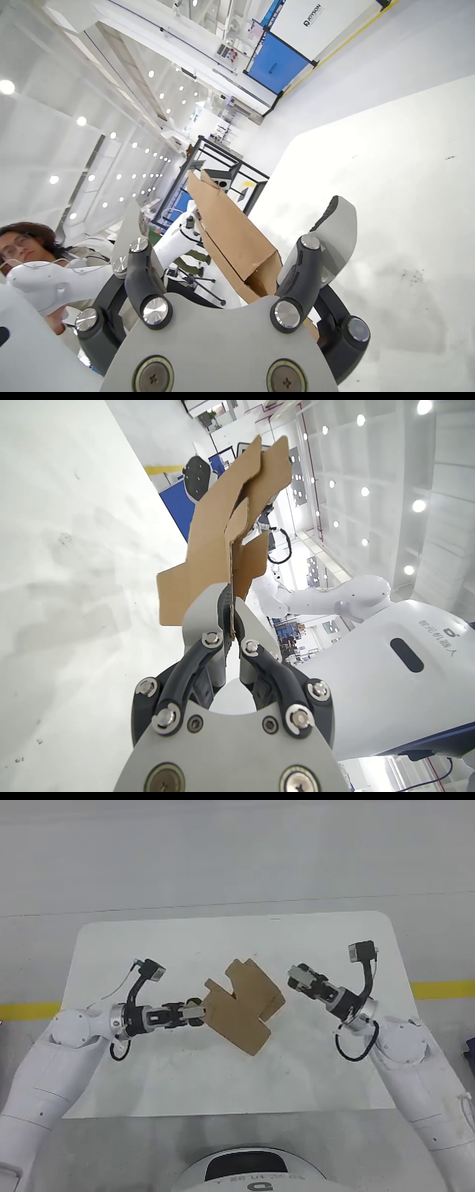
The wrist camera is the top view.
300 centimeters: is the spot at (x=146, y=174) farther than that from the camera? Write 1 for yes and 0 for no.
1
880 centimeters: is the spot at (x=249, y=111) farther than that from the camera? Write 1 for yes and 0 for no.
0
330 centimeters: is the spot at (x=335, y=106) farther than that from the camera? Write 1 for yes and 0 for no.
0
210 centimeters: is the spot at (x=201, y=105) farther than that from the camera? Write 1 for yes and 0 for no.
1
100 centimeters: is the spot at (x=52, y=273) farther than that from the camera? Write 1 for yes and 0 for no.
0
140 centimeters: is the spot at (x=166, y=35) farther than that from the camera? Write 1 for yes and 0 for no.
1
